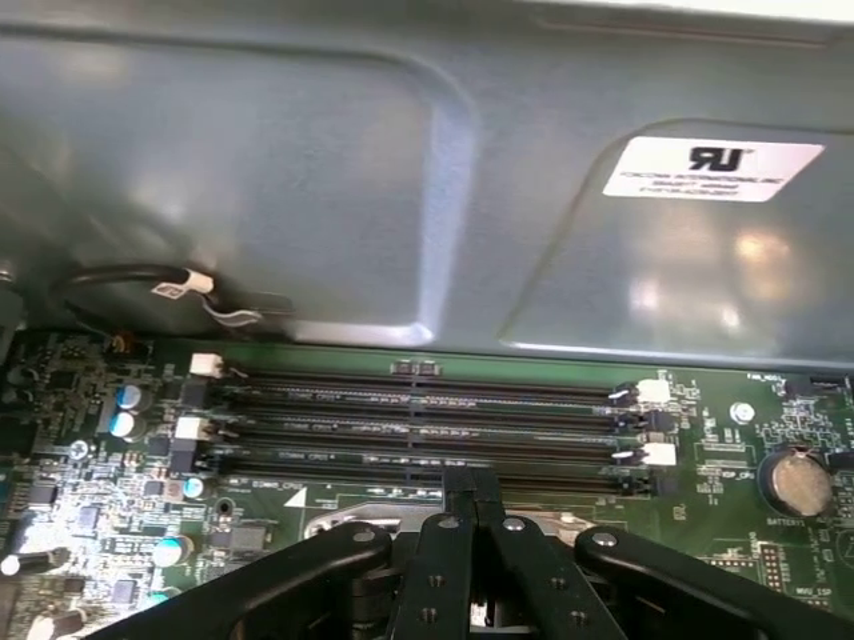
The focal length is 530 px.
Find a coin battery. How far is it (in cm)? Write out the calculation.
Location: (787, 484)
Edges: (793, 446), (793, 516)
Size in the image = 516 - 446 = 70 px
Actual size: about 2.3 cm
Depth = focal length * actual size / size in the image = 530 * 2.3 / 70 = 17.4 cm
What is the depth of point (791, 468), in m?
0.176
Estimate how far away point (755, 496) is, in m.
0.179
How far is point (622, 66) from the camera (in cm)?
6.7
